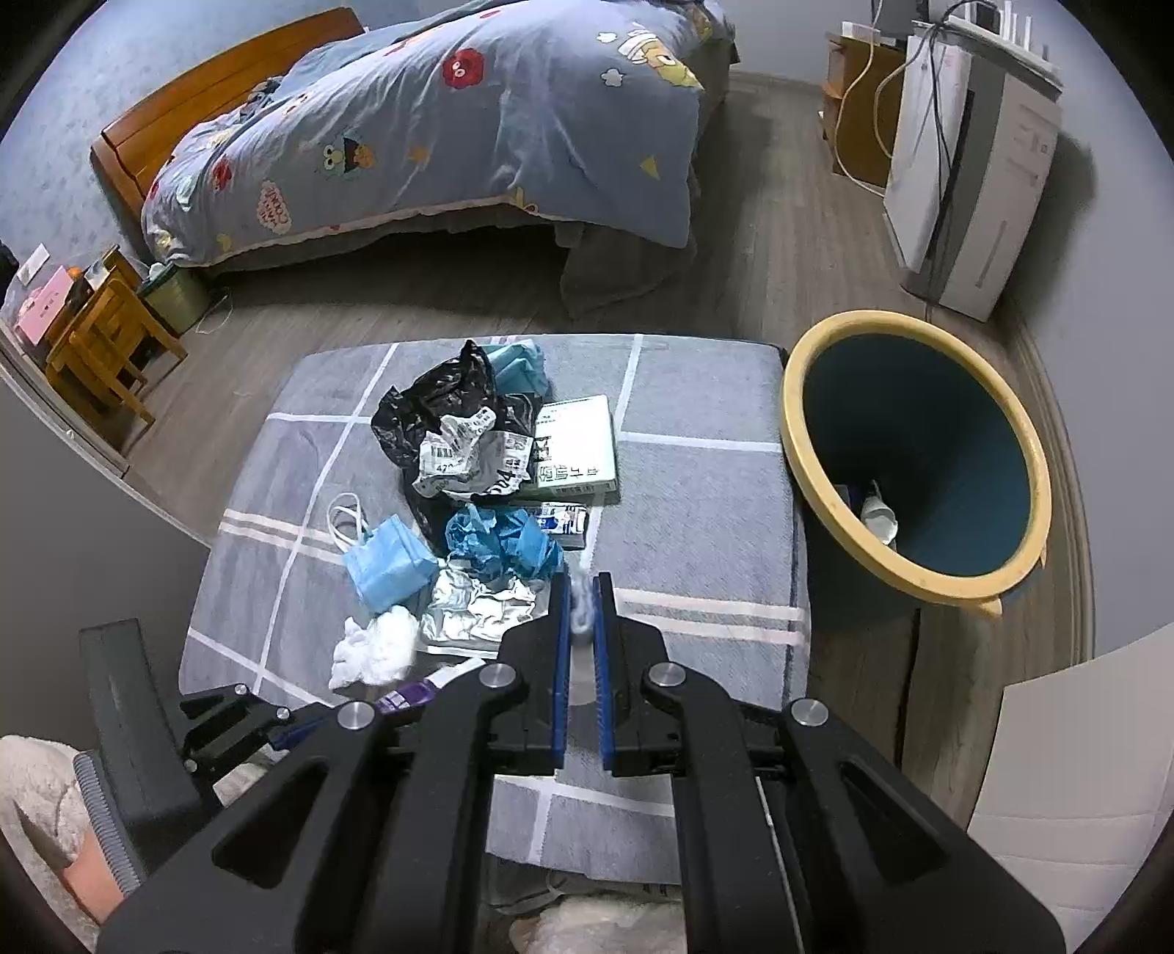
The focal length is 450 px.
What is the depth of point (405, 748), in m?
0.07
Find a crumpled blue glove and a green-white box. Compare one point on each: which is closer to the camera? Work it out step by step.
Crumpled blue glove: pixel (500, 544), depth ≈ 27.3 cm
Green-white box: pixel (577, 452), depth ≈ 31.2 cm
Comparison: 27.3 < 31.2
Closer: crumpled blue glove
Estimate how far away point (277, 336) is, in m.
0.92
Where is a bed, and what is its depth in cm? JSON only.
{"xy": [478, 133], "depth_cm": 52.7}
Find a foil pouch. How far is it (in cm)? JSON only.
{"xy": [478, 613], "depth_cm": 27.3}
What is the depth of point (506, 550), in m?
0.27
